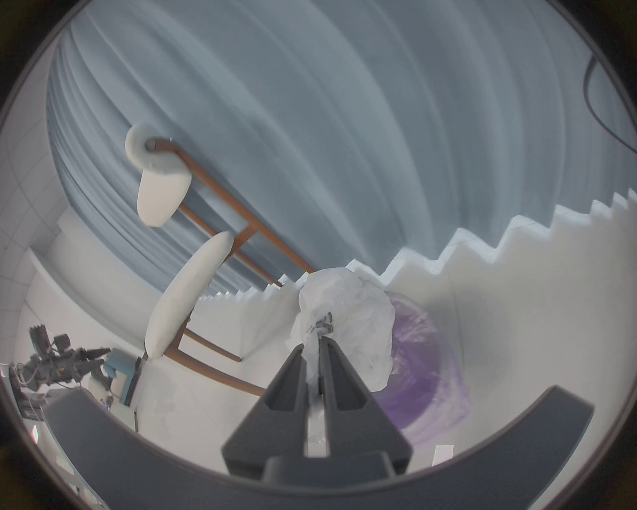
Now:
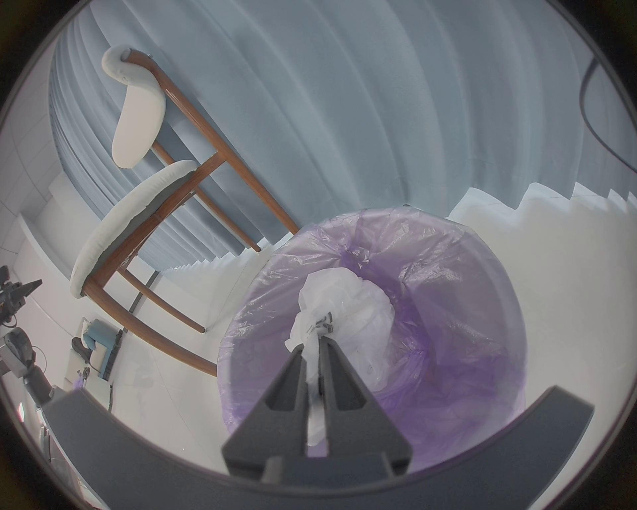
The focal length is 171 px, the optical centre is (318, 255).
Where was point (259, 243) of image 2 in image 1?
[280, 279]
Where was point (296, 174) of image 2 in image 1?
[314, 232]
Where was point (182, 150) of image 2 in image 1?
[207, 210]
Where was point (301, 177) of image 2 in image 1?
[318, 234]
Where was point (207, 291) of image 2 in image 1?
[235, 323]
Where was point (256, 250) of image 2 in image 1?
[278, 285]
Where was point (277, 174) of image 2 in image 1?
[299, 236]
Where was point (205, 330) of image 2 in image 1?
[241, 359]
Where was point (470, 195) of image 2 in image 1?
[459, 233]
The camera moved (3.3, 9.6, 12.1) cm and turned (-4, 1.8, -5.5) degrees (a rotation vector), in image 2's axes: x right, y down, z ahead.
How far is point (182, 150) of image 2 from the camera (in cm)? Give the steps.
In image 1: (207, 210)
Lens distortion: too large to triangulate
Depth by eye ≈ 42.7 cm
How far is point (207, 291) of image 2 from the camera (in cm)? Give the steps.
In image 1: (235, 323)
Lens distortion: too large to triangulate
Depth by eye ≈ 78.8 cm
